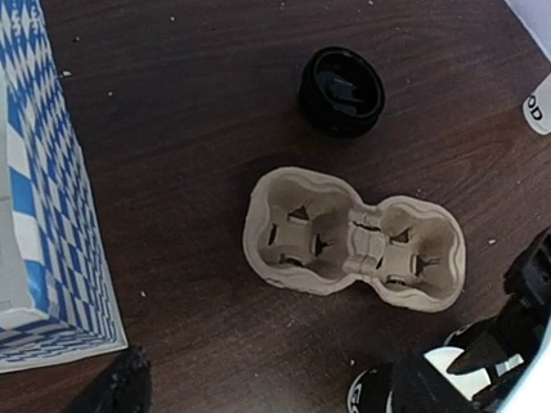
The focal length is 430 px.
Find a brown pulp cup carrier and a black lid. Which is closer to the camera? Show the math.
Brown pulp cup carrier: at (314, 239), depth: about 39.7 cm
Black lid: at (340, 91), depth: about 44.5 cm
Compare the depths: 39.7 < 44.5
Answer: brown pulp cup carrier
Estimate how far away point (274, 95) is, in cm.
46.5
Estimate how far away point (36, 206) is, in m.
0.102
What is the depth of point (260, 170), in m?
0.420
